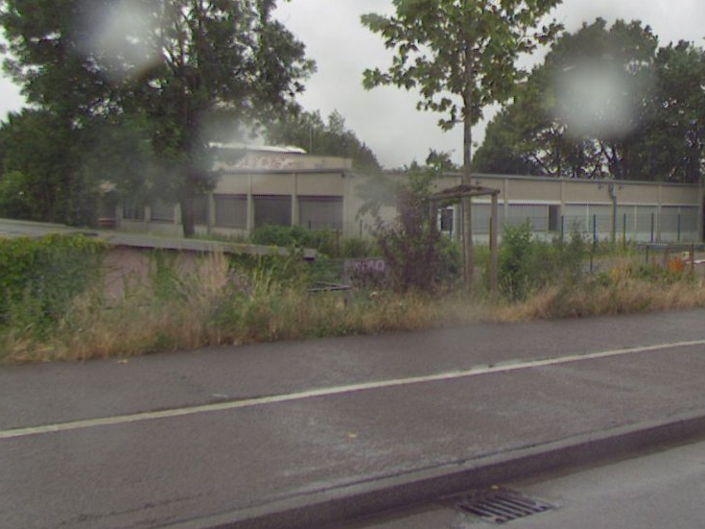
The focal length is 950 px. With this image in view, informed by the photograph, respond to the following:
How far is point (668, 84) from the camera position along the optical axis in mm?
68962

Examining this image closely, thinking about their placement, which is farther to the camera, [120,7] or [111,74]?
[111,74]

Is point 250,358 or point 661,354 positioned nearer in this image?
point 250,358

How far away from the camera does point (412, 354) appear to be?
347 inches

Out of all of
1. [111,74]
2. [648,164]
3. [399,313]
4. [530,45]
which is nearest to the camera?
[399,313]

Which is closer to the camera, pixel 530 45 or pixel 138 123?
pixel 530 45

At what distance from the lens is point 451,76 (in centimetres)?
1275

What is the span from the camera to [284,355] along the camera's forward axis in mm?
8532

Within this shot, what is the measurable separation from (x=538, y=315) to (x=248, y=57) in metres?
26.9

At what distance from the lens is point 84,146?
33.4 m

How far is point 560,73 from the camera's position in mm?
72637

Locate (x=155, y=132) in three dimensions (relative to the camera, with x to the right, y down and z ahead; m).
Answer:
(-6.87, -4.47, 34.23)

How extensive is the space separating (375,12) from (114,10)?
67.2 feet

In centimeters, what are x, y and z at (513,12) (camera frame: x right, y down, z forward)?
(218, -326, 1256)

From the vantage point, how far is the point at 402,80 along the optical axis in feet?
39.8

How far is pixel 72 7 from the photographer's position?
33.3m

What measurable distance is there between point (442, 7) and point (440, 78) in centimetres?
276

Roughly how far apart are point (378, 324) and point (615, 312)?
365cm

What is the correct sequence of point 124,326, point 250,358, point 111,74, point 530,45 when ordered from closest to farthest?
point 250,358 < point 124,326 < point 530,45 < point 111,74

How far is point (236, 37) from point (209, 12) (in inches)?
187

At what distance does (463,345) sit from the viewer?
9352mm

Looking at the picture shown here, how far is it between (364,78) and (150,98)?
2339 centimetres

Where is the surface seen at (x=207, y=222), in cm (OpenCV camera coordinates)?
(-868, -251, 5870)
